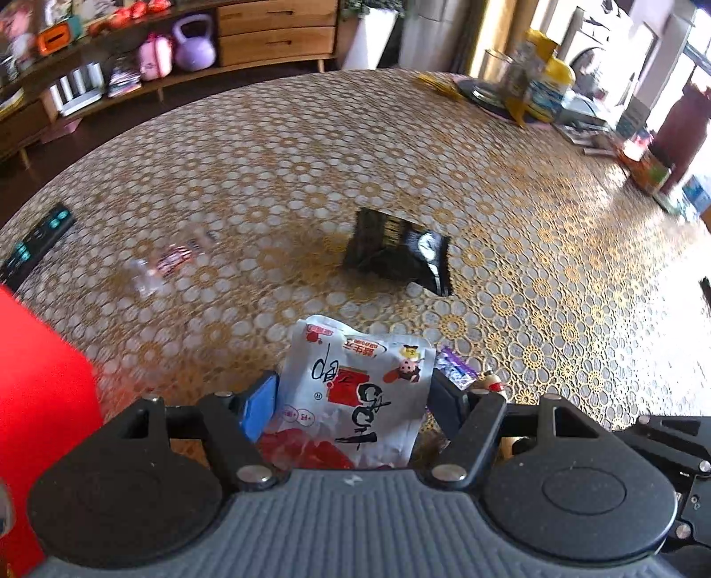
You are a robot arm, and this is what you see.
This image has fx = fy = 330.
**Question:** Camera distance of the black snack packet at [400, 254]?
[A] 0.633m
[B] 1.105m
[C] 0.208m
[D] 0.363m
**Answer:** [C] 0.208m

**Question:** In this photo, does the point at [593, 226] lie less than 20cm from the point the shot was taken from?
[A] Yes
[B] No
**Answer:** [B] No

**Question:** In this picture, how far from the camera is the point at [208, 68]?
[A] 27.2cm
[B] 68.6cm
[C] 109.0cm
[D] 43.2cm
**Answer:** [C] 109.0cm

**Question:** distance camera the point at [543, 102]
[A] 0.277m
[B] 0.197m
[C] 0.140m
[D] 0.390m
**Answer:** [D] 0.390m

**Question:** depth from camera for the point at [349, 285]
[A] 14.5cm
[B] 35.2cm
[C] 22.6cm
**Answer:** [C] 22.6cm

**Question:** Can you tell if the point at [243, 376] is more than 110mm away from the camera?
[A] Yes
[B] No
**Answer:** [A] Yes

